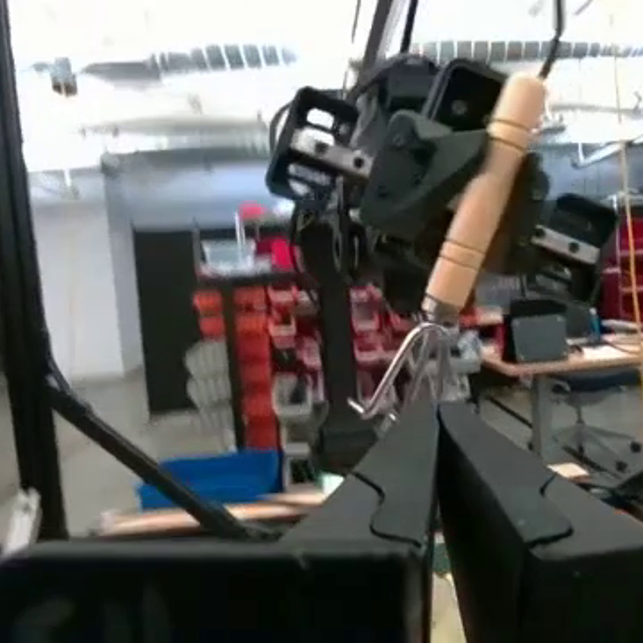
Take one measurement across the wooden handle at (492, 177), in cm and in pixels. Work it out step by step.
Physical span ≈ 9.8 cm
Opposite edges: (438, 319), (532, 75)
Span in the image = √((532 − 438)² + (319 − 75)²) = 261 px
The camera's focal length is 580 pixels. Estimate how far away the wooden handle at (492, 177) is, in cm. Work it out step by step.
Depth = focal length × physical span / span in the image = 580 × 9.8 / 261 = 21.8 cm
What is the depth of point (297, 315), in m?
2.568
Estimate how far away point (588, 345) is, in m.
2.565
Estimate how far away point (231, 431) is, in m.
2.765
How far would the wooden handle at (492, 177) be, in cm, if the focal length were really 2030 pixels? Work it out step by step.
Depth = focal length × physical span / span in the image = 2030 × 9.8 / 261 = 76.2 cm
